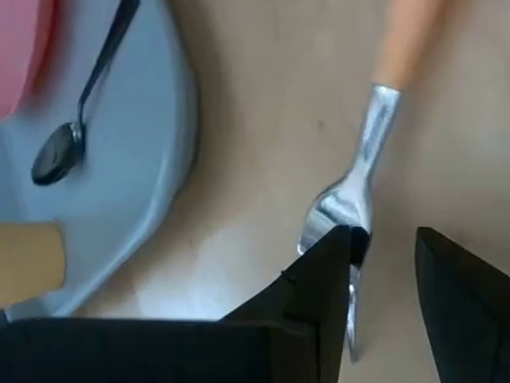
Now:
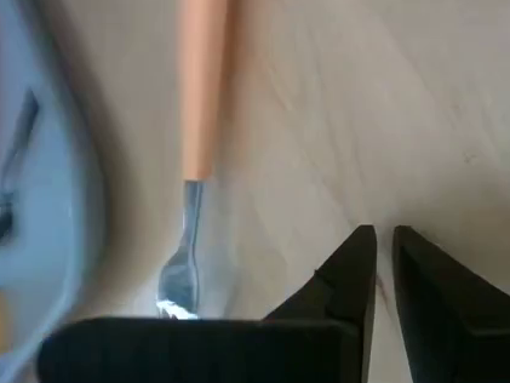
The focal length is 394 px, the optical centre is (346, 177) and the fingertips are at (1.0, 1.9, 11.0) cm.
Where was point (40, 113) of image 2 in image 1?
[140, 10]
